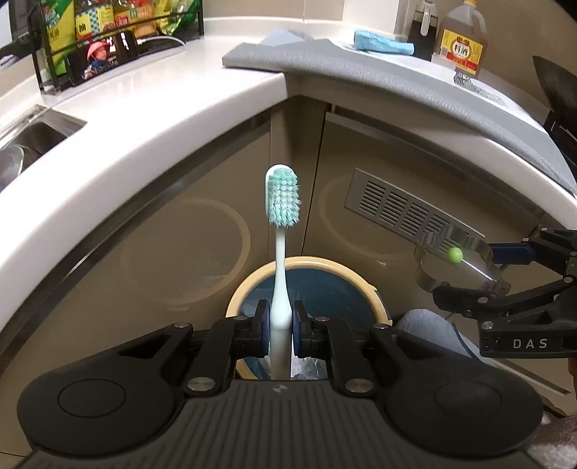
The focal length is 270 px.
Q1. Please tell me the depth of pixel column 399, row 276 as seen from the camera. [centimeters]
A1. roughly 44.9 centimeters

Q2. Camera-to-pixel column 66, row 236 range, in centimeters?
A2. roughly 14.2 centimeters

Q3. Who's closer to the camera, pixel column 93, row 96 or pixel column 68, row 191?
A3. pixel column 68, row 191

Q4. What's the range from the camera to pixel column 286, row 45, in centimeters?
A4. roughly 34.1 centimeters

